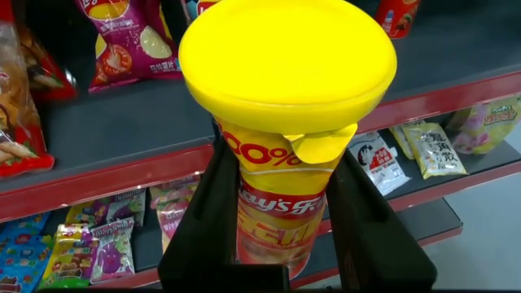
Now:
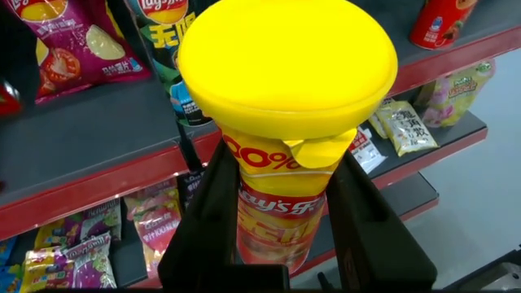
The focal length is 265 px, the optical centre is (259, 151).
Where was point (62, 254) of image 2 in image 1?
[89, 231]
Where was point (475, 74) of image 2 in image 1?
[515, 103]
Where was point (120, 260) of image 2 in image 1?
[140, 245]
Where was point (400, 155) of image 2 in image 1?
[425, 177]
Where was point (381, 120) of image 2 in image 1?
[409, 141]
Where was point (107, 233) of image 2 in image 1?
[131, 217]
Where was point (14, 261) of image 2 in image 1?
[47, 232]
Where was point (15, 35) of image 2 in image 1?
[78, 29]
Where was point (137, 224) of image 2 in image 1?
[160, 213]
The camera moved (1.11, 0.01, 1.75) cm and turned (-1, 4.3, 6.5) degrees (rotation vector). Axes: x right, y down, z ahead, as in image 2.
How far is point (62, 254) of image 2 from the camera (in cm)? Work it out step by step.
In image 1: (89, 231)
Lens distortion: small
With the camera's turn undone = (89, 231) rotated by (1, -4.3, -6.5) degrees = (71, 251)
Parallax in x = 71 - 62 = 9 px, too small to triangulate
Depth by eye ≈ 66.3 cm
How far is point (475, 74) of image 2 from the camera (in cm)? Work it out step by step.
In image 1: (515, 103)
Lens distortion: small
With the camera's turn undone = (515, 103) rotated by (1, -4.3, -6.5) degrees = (473, 76)
Parallax in x = 473 - 475 = -2 px, too small to triangulate
Depth by eye ≈ 74.5 cm
